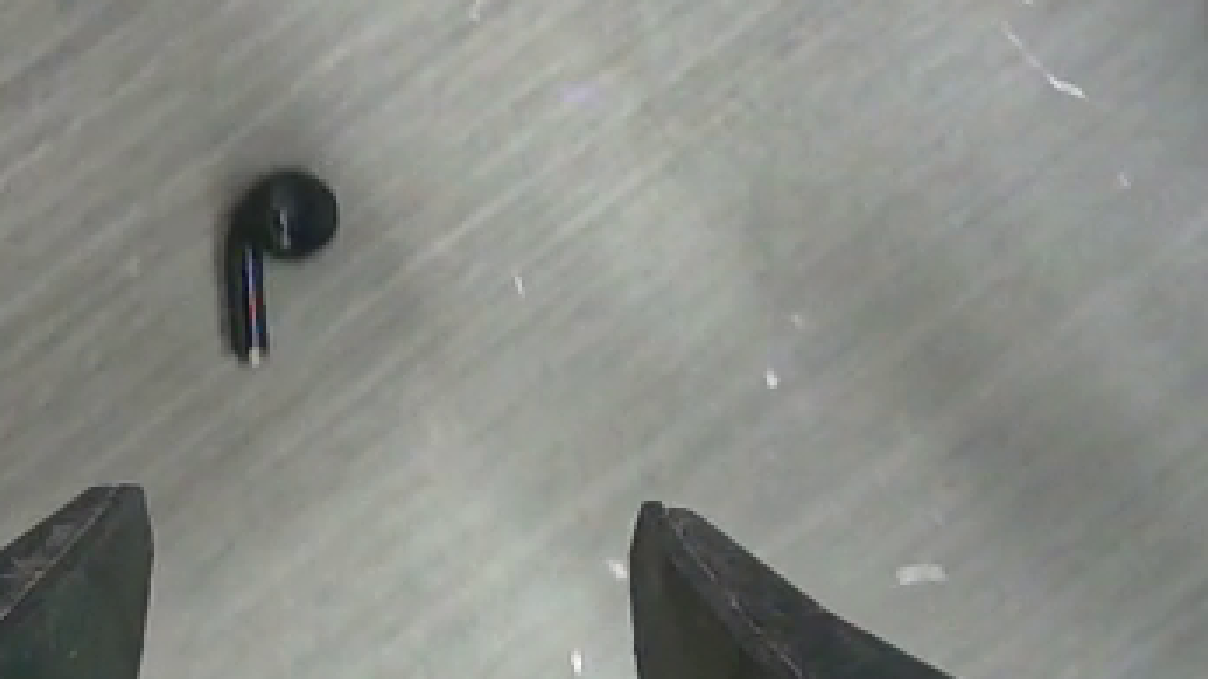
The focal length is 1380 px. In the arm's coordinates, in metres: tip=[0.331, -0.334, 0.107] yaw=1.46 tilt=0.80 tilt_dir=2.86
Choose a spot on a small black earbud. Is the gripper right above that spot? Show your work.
Small black earbud: at (288, 211)
Going straight down, the gripper lands at: (298, 416)
Error right in the image ≈ -0.003 m
Error up in the image ≈ 0.034 m
Image right, in the arm's axes = (cos(yaw), sin(yaw)) = (cos(1.46), sin(1.46)) = (0.111, 0.994)
Image up, in the arm's axes = (-sin(yaw), cos(yaw)) = (-0.994, 0.111)
Move = error right · image right + error up · image up = -0.003 · (0.111, 0.994) + 0.034 · (-0.994, 0.111) = (-0.034, 0.001) m
Target = tip + move = (0.331, -0.334) + (-0.034, 0.001) = (0.297, -0.333) m
Length of the move = √((-0.034)² + 0.001²) = 0.034 m
Lined up (within 0.02 m)? 0.034 ≥ 0.02, so no
